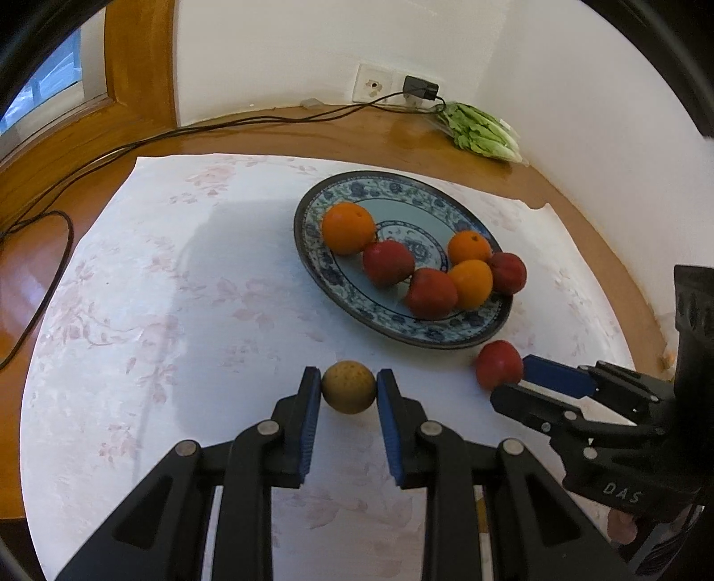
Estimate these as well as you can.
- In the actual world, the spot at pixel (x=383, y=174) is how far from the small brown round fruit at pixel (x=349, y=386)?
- Approx. 20 centimeters
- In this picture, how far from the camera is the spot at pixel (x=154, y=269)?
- Approx. 15 centimeters
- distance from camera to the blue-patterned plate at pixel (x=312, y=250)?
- Approx. 17 centimeters
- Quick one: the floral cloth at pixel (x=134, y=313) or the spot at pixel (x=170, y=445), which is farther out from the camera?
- The floral cloth at pixel (x=134, y=313)
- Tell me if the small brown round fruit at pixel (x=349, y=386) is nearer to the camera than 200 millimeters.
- Yep
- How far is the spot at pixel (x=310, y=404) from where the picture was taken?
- Approx. 9 centimeters
